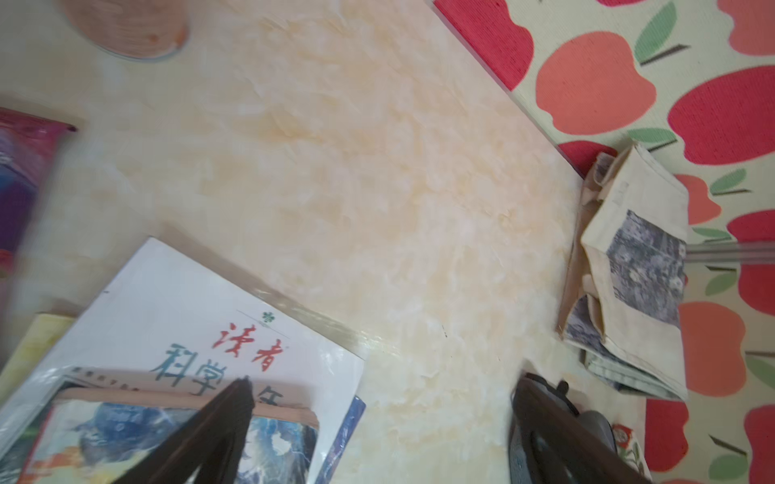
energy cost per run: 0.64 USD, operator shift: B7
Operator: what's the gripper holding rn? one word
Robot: nothing
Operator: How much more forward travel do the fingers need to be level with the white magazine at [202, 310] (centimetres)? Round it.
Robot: ~8 centimetres.
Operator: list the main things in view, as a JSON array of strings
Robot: ["white magazine with Chinese text", "book with blue picture cover", "purple-pink packet", "pinkish round object", "folded cream item with grey print", "apple-patterned fabric", "dark grey object"]
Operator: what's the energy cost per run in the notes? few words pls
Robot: 0.64 USD
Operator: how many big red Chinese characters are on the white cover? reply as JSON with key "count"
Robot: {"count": 2}
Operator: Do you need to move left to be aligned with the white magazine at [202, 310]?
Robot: Yes.
